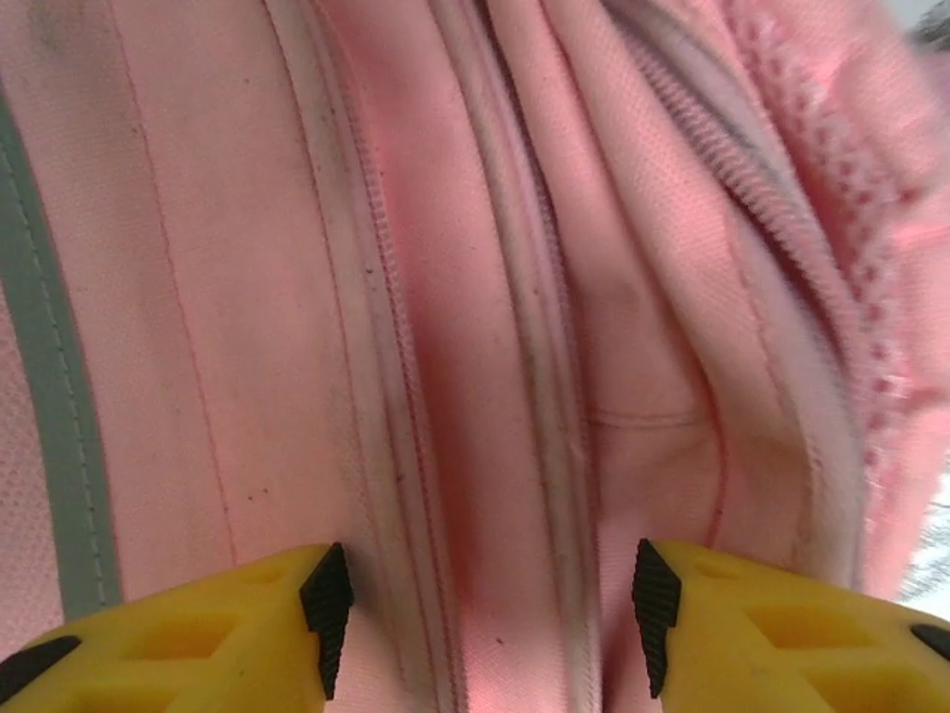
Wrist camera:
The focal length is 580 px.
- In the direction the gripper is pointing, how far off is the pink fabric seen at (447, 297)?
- 1.6 cm
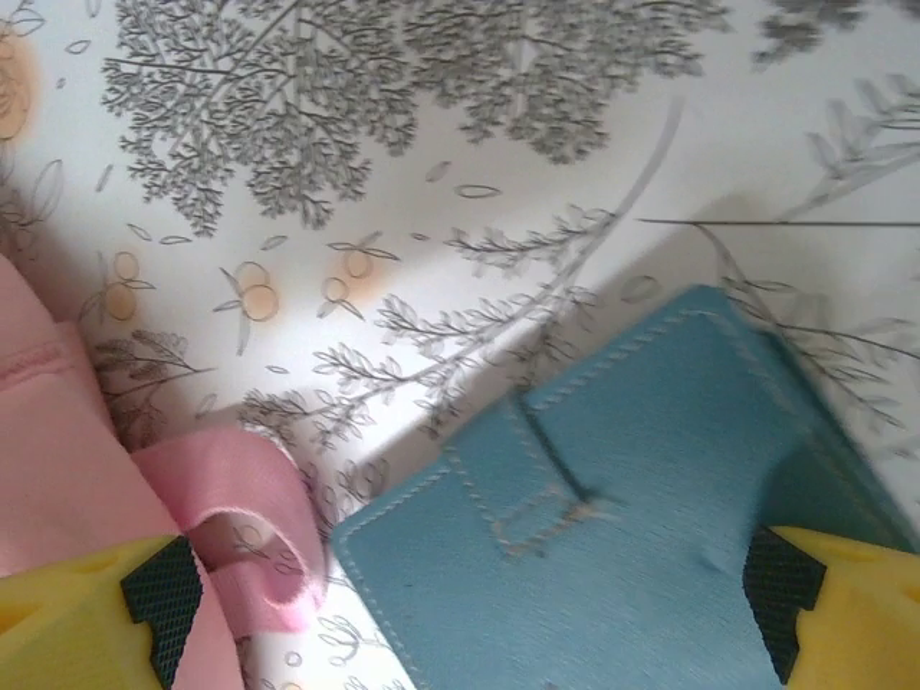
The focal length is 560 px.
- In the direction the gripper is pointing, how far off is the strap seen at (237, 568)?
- 5.3 cm
